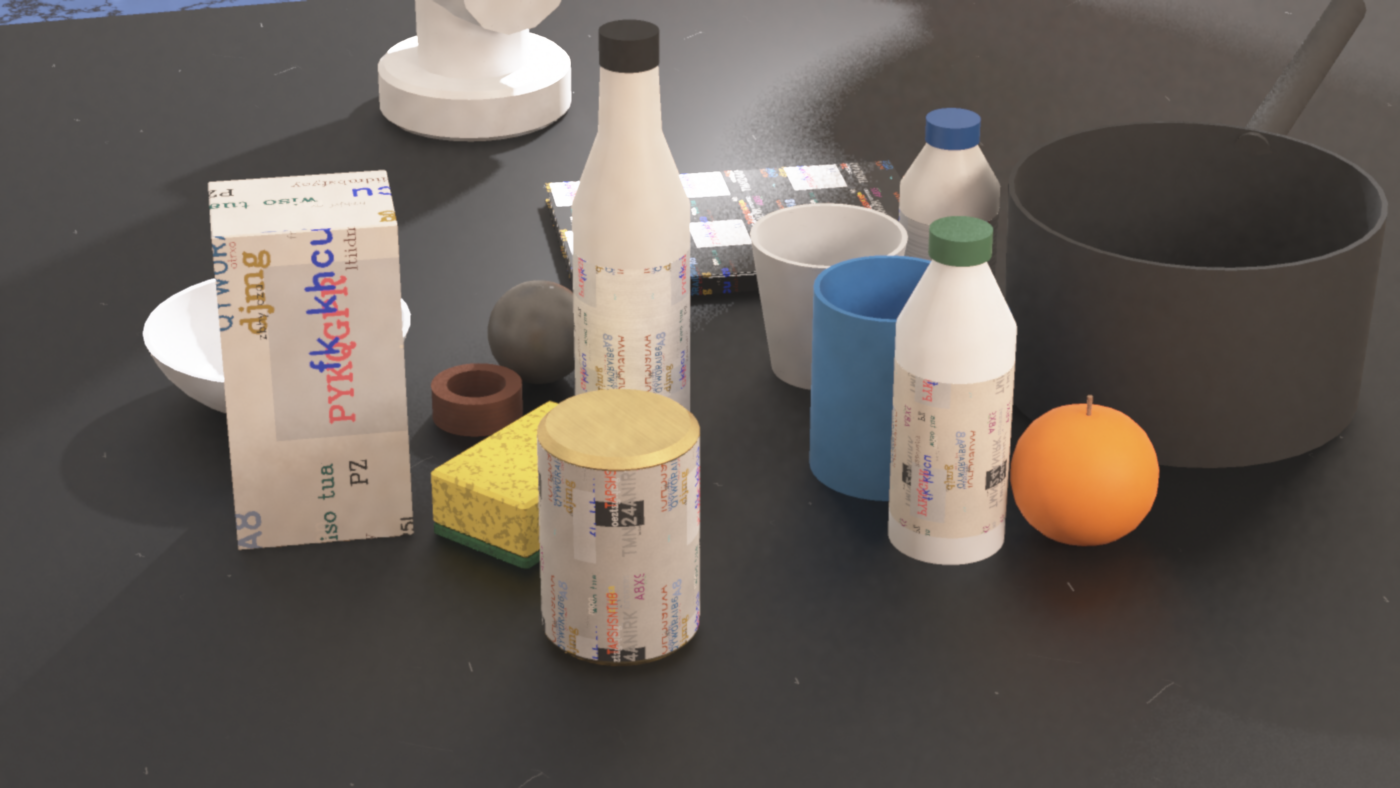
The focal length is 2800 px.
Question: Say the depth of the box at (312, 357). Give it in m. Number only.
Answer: 1.34

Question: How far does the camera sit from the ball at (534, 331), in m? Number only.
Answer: 1.51

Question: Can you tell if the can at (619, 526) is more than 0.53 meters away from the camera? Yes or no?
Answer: Yes

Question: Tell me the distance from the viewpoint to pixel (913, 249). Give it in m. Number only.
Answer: 1.56

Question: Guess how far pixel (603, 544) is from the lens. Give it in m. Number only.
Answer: 1.26

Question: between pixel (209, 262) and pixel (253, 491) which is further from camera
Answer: pixel (209, 262)

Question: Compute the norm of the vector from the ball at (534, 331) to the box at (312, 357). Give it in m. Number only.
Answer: 0.19

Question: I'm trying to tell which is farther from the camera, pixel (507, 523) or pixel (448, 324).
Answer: pixel (448, 324)

